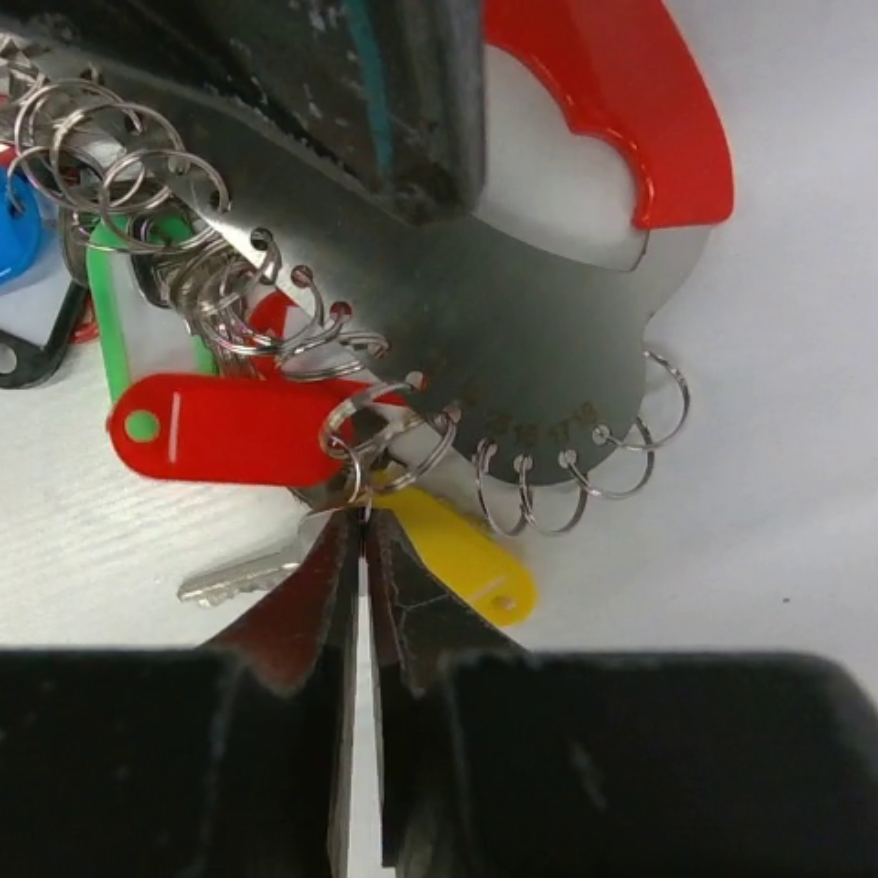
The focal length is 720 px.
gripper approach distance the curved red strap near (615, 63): 6 centimeters.
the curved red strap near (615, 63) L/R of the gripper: Right.
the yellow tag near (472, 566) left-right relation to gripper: Right.
